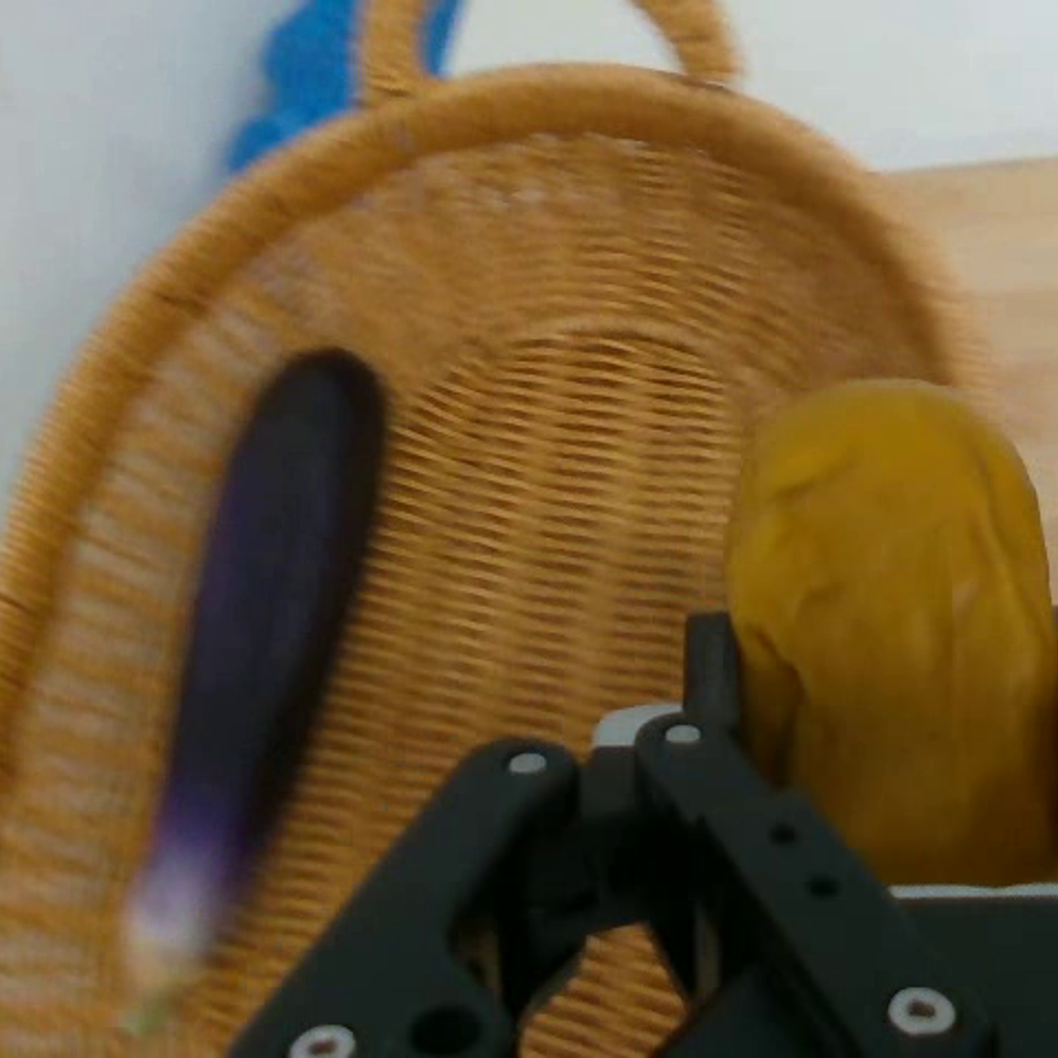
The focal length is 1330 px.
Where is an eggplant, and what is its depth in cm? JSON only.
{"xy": [281, 567], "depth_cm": 37.1}
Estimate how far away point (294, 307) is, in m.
0.413
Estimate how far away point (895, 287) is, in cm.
34.2
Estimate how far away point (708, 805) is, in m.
0.130
